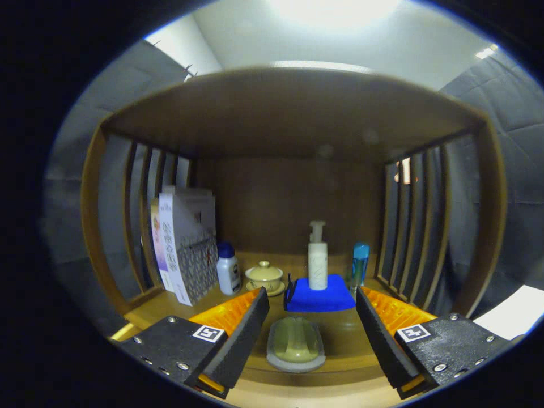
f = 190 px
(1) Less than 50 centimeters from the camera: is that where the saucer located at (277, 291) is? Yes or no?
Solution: Yes.
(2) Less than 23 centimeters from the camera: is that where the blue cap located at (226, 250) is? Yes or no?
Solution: No.
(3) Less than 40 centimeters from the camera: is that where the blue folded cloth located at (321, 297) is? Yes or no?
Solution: Yes.
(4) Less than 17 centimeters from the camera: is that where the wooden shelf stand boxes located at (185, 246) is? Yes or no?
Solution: No.
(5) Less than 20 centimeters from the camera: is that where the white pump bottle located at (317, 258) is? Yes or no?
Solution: No.
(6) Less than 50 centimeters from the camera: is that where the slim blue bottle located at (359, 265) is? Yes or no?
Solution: Yes.
